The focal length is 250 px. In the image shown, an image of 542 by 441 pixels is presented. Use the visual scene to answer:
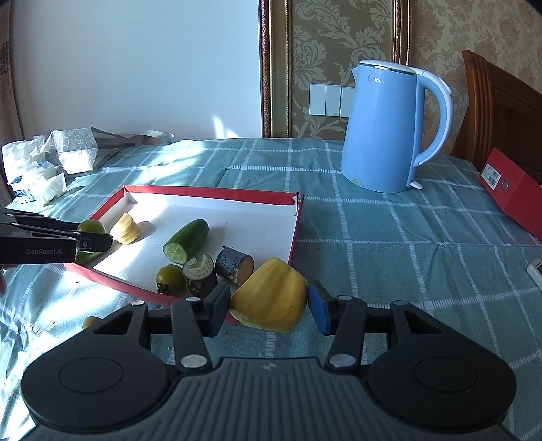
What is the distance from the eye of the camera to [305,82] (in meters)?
0.60

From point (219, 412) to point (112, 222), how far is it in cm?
41.8

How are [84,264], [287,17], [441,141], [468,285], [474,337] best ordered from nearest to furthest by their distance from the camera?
[474,337] → [468,285] → [84,264] → [441,141] → [287,17]

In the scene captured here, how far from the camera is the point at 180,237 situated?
29.1 centimetres

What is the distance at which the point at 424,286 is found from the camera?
10.25 inches

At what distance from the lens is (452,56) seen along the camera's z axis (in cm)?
50.4

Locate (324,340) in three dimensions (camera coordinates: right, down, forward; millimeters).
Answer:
(53, 108, 221)

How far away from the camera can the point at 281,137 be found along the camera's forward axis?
696 mm

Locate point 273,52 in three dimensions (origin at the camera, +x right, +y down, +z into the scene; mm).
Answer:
(11, -448, 545)

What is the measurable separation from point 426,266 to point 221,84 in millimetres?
705

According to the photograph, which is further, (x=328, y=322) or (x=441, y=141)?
(x=441, y=141)

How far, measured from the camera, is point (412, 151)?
0.38 meters

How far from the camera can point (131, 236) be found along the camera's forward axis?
323 millimetres

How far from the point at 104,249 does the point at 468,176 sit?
2.432ft

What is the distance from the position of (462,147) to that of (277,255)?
2.441 feet

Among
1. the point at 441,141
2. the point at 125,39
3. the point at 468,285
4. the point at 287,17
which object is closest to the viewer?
the point at 468,285

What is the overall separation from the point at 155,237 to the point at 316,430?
0.35m

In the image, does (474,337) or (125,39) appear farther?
(125,39)

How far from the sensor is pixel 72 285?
0.872 feet

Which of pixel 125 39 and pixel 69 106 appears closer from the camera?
pixel 125 39

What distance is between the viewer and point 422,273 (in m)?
0.28

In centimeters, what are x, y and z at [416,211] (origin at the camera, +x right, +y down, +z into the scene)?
(25.0, -2.4, 38.0)

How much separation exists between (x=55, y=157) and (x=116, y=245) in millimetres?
485
